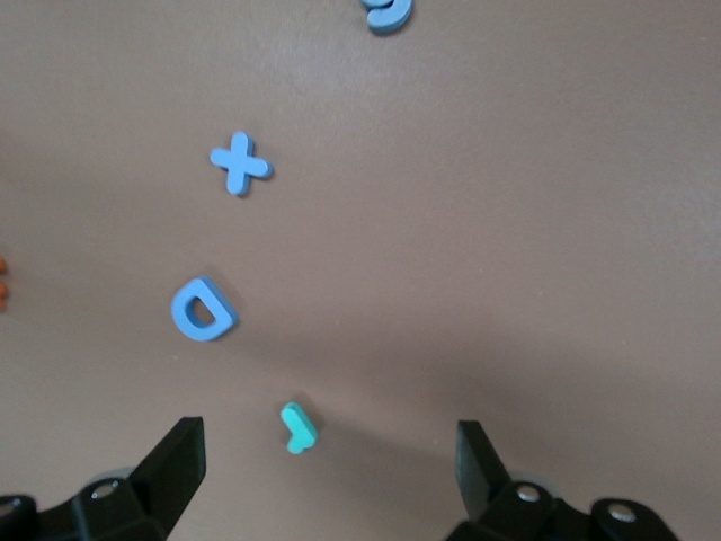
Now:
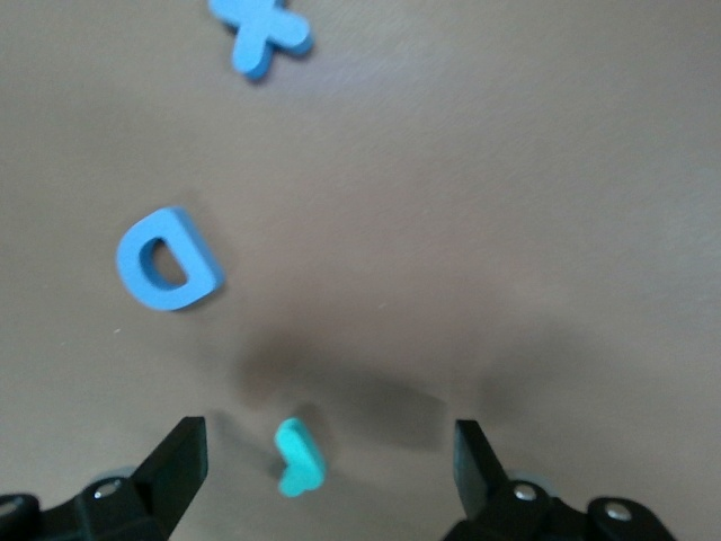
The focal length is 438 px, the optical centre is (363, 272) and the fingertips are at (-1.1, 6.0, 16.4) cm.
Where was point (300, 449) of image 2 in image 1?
[298, 422]
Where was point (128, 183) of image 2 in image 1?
[173, 264]
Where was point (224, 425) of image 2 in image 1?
[248, 409]
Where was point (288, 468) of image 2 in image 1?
[292, 434]
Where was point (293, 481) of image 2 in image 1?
[296, 443]
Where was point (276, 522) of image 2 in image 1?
[289, 473]
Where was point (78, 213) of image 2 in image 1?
[144, 286]
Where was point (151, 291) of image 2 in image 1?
[194, 329]
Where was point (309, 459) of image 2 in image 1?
[305, 428]
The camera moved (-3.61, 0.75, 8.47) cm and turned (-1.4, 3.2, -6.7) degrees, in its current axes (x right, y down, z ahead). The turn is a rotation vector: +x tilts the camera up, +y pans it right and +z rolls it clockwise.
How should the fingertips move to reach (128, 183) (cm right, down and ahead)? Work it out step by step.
Match in image 1: (173, 264)
Lens distortion: small
With the camera's turn undone = (173, 264) rotated by (1.4, -3.2, 6.7) degrees = (146, 229)
Shift in y = 229 − 183 = 46 px
Pixels from centre = 229 − 272 = -43 px
Depth = (focal length × move down − pixels from centre × move ahead) ÷ shift = (438 × 0.75 − (-43) × 8.47) ÷ 46 = (328.5 − (-364.21)) ÷ 46 = 692.71 ÷ 46 = 15.1 cm
Right of the camera = (x − centre x) × depth ÷ focal length = (128 − 363) × 15.1 ÷ 438 = -8.1 cm
Down from the camera = (y − centre y) × depth ÷ focal length = (183 − 272) × 15.1 ÷ 438 = -3.1 cm
Offset = (right, down, depth) − fingertips = (-8.1, -3.1, 15.1) − (-1.1, 6.0, 16.4) = (-7.0, -9.1, -1.3) cm
Is that point where the fingertips would close? no
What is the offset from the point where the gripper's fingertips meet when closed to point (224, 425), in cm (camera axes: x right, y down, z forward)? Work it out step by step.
Match in image 1: (248, 409)
Lens distortion: small
With the camera's turn undone = (248, 409) rotated by (1.4, -3.2, 6.7) degrees = (208, 384)
Shift in y = 384 − 425 = -41 px
Pixels from centre = 384 − 272 = 112 px
Depth = (focal length × move down − pixels from centre × move ahead) ÷ shift = (438 × 0.75 − 112 × 8.47) ÷ (-41) = (328.5 − 948.64) ÷ (-41) = -620.14 ÷ (-41) = 15.1 cm
Right of the camera = (x − centre x) × depth ÷ focal length = (224 − 363) × 15.1 ÷ 438 = -4.8 cm
Down from the camera = (y − centre y) × depth ÷ focal length = (425 − 272) × 15.1 ÷ 438 = 5.3 cm
Offset = (right, down, depth) − fingertips = (-4.8, 5.3, 15.1) − (-1.1, 6.0, 16.4) = (-3.7, -0.7, -1.3) cm
Is that point where the fingertips would close? maybe
